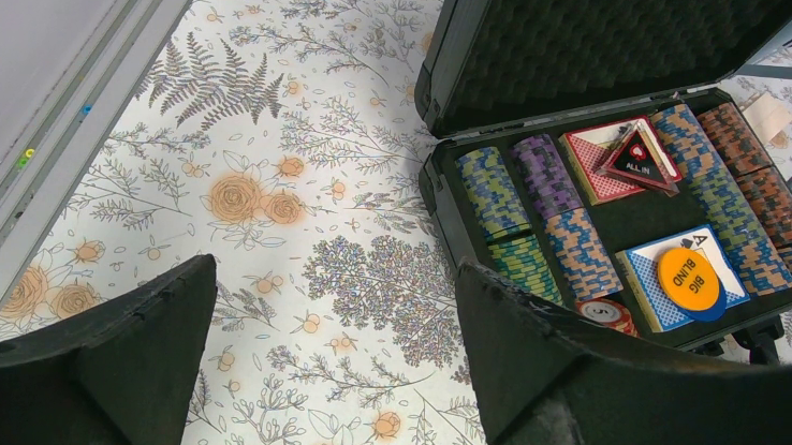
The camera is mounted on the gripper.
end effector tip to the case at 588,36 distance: 32 centimeters
